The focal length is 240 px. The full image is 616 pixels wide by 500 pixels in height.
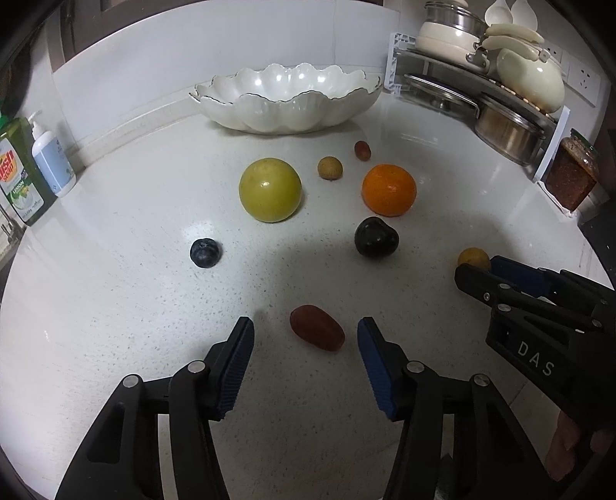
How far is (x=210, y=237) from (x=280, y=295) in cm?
7.8

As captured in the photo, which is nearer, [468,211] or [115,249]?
[115,249]

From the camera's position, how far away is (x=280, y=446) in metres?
0.095

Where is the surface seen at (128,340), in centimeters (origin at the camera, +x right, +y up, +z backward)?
(-12.4, -5.5, -12.5)

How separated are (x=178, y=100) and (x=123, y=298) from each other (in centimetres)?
40.3

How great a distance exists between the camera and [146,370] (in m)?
0.115

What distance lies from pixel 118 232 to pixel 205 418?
220 millimetres

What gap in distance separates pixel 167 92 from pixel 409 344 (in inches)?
21.09

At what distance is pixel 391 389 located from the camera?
65 millimetres

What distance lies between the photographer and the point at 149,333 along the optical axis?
0.130m

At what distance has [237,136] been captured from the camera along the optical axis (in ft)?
0.931

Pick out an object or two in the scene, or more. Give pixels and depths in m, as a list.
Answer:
- dark plum-like fruit (375,237): 0.148 m
- desk (115,307): 0.139 m
- small tan fruit (329,168): 0.204 m
- blueberry (205,252): 0.153 m
- orange (389,190): 0.166 m
- red oblong fruit (316,332): 0.121 m

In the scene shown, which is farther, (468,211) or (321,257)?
(468,211)

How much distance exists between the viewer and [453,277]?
15.3cm

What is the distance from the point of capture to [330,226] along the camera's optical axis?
0.181 meters

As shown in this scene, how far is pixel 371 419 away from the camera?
10.3 centimetres

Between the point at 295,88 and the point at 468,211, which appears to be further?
the point at 295,88

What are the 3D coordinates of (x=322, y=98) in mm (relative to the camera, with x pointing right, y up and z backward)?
(18, 169, -202)
